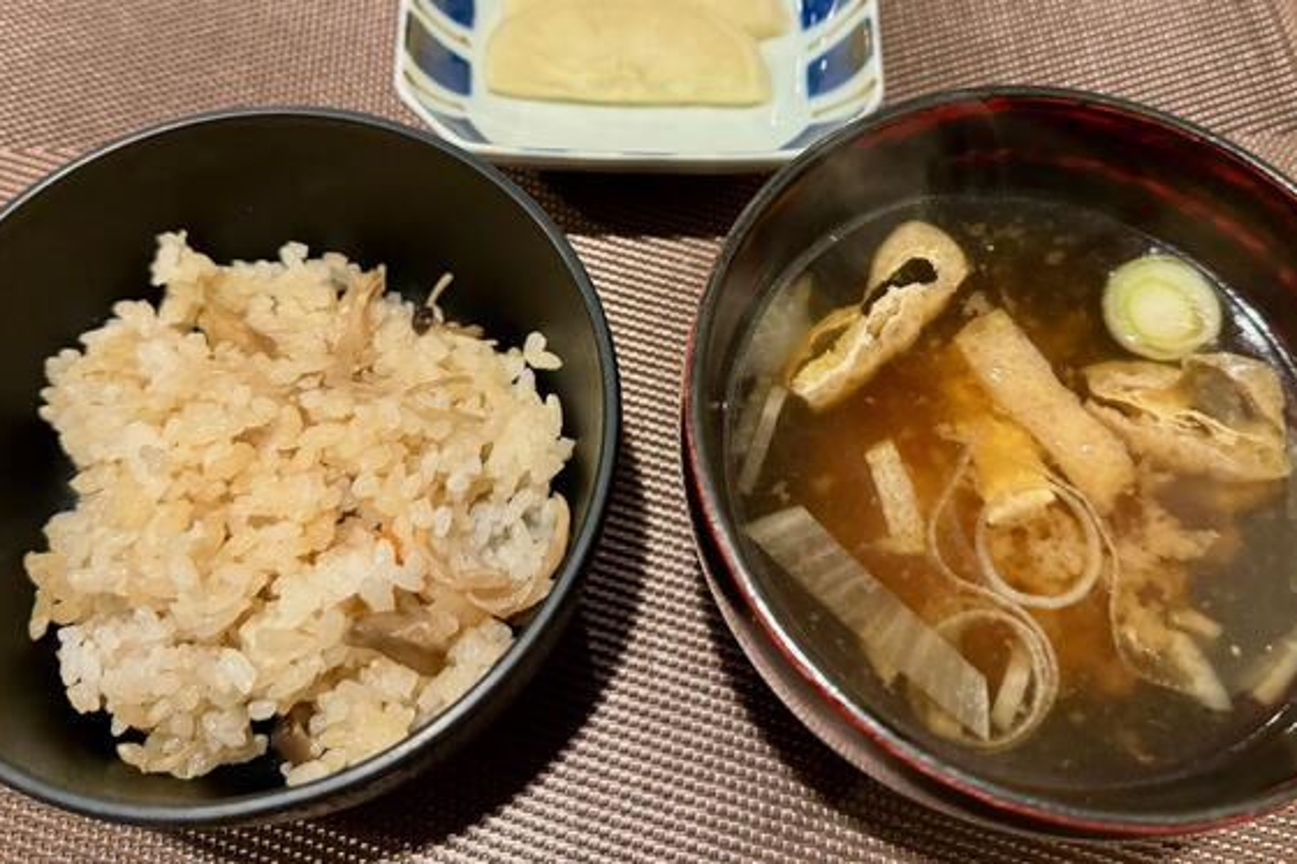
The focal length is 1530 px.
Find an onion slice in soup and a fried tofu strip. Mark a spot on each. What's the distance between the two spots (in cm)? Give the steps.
Onion slice in soup: pixel (874, 614), depth: about 20.8 cm
Fried tofu strip: pixel (1045, 408), depth: about 22.5 cm
Gap in the image plane: about 3.8 cm
Depth gap = 22.5 - 20.8 = 1.7 cm
Total distance = sqrt(gap in the image plane^2 + depth gap^2) = sqrt(3.8^2 + 1.7^2) = 4.2 cm
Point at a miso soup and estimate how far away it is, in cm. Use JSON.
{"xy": [1041, 487], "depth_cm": 21.9}
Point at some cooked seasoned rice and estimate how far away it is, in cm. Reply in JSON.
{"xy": [290, 510], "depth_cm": 21.9}
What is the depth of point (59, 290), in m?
0.238
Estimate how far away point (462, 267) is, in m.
0.249
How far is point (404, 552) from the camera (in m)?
0.217
